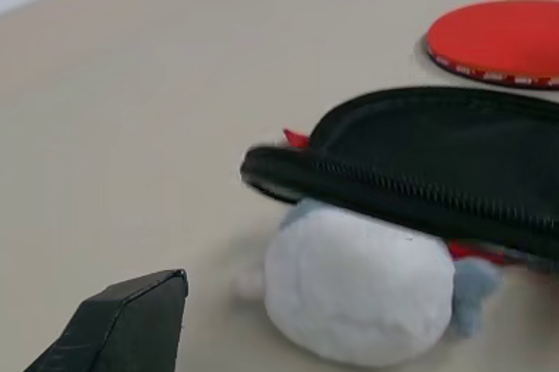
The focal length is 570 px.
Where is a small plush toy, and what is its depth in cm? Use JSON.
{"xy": [364, 290], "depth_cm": 19.6}
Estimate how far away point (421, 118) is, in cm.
35.2
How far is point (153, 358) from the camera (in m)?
0.085
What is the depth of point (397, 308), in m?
0.195
